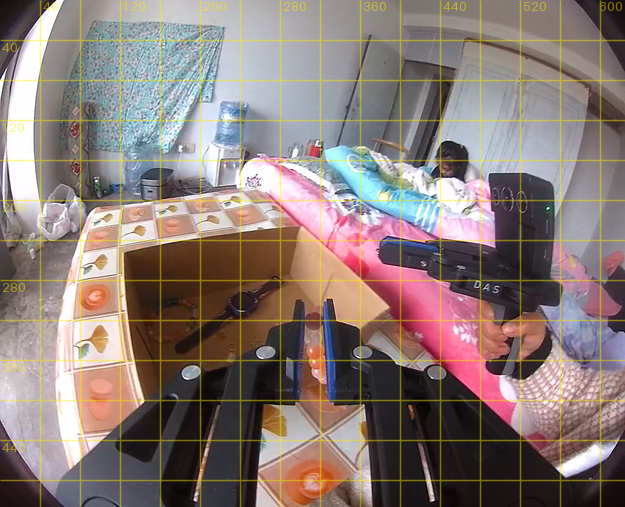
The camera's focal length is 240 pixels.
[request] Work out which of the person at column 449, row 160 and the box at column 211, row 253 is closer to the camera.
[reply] The box is in front.
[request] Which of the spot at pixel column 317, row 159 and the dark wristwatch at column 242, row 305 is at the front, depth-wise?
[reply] The closer one is the dark wristwatch at column 242, row 305.
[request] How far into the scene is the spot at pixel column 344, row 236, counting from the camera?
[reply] Roughly 610 mm.
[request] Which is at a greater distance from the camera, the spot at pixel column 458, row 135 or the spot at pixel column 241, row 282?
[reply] The spot at pixel column 458, row 135 is further away.
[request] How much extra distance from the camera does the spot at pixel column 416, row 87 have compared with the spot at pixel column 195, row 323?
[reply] My estimate is 2444 mm.
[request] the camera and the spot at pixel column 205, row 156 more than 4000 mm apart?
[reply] no
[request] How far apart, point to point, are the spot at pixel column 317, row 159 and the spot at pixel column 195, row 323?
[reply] approx 811 mm
